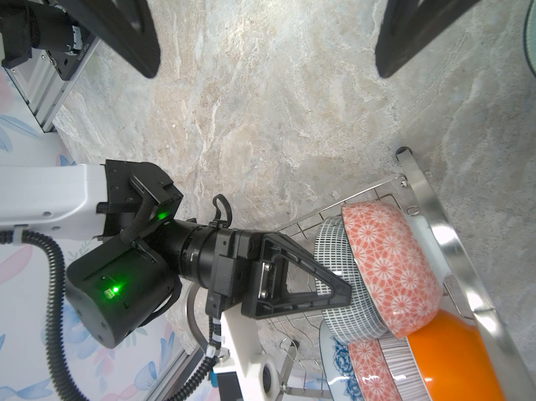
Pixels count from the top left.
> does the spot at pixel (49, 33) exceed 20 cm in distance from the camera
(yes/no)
Yes.
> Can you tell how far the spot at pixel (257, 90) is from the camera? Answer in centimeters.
About 30.4 cm.
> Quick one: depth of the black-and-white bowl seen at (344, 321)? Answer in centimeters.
About 18.8 cm.
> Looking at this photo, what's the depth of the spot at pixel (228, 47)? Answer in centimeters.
About 29.9 cm.
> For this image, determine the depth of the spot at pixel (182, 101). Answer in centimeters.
About 36.2 cm.
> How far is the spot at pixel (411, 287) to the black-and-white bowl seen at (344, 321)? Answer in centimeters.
About 5.8 cm.
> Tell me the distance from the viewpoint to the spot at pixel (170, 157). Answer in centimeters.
About 42.0 cm.
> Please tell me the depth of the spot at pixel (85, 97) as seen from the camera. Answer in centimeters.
About 46.4 cm.
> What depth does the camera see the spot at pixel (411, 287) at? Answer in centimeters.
About 16.3 cm.
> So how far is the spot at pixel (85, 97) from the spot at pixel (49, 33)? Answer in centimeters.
About 12.6 cm.
